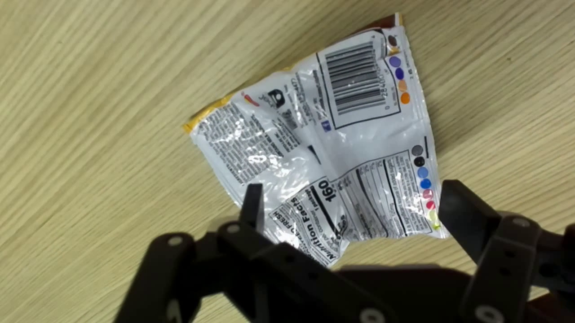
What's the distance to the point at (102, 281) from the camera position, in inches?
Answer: Roughly 10.3 inches.
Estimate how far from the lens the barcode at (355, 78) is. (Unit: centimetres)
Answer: Roughly 17.4 centimetres.
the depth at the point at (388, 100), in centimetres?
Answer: Roughly 17.7 centimetres.
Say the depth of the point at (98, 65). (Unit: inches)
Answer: Roughly 7.5 inches.
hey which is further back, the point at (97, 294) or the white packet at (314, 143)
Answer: The point at (97, 294).
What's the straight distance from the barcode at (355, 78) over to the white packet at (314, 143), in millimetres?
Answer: Roughly 42 millimetres.
